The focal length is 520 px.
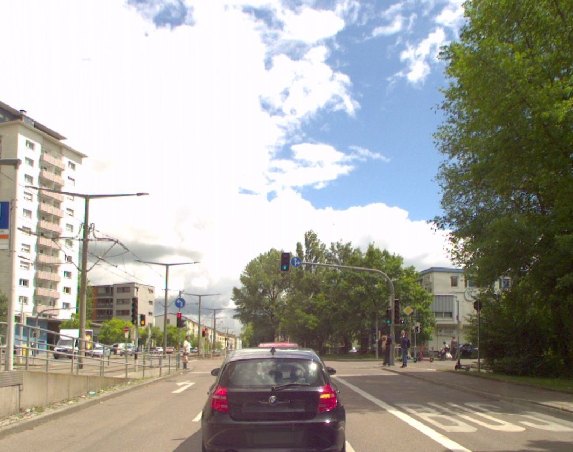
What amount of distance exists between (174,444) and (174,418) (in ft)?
8.65

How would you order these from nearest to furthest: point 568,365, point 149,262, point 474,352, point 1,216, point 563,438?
point 563,438, point 1,216, point 568,365, point 474,352, point 149,262

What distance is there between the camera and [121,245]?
29933mm

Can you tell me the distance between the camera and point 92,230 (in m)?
29.8

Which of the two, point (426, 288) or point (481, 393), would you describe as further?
point (426, 288)

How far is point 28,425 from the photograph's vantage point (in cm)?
843

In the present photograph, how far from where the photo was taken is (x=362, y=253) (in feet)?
241

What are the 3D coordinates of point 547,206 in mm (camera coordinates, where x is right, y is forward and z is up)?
(8383, 17450, 501)

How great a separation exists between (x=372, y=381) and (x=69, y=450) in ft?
43.1

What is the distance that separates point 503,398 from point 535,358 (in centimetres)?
803

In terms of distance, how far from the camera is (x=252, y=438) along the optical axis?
5249 millimetres

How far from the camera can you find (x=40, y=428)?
849cm

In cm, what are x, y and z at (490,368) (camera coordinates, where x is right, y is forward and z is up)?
(838, 2095, -576)

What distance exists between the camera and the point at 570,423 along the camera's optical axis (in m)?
8.97

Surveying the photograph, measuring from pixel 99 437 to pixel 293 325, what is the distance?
6293 cm

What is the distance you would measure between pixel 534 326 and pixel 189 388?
12.8 meters

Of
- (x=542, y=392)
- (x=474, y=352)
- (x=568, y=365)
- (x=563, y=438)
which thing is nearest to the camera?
(x=563, y=438)

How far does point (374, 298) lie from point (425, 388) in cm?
4415

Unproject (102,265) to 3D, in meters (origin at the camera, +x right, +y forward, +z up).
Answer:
(-10.07, 28.43, -2.20)

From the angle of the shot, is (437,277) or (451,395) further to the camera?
(437,277)

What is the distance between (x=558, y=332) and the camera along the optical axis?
65.8 ft

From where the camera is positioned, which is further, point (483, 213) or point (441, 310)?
point (441, 310)

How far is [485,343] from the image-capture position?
21.4 metres
